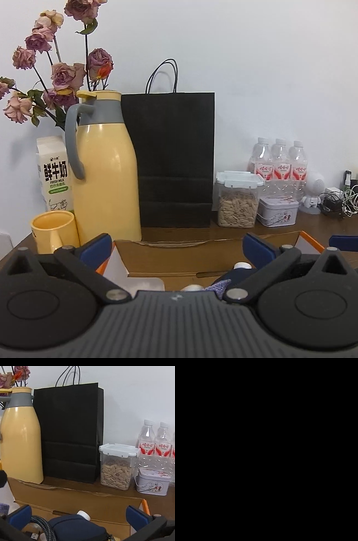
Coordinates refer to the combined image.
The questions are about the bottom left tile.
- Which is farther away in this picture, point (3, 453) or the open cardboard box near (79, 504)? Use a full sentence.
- In terms of distance to the camera, between point (3, 453) and the open cardboard box near (79, 504) the larger belongs to point (3, 453).
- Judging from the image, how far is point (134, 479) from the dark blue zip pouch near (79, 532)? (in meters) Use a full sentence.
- In the real scene, point (134, 479) and the dark blue zip pouch near (79, 532) are separated by 0.362 m, point to point.
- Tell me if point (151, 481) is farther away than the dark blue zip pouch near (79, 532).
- Yes.
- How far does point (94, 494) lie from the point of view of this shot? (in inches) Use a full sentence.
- The range from the camera to point (94, 494) is 11.0 in.
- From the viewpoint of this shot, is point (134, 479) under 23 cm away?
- No.
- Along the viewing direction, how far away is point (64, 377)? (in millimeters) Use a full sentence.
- The estimated depth of point (64, 377) from the camera is 543 mm.
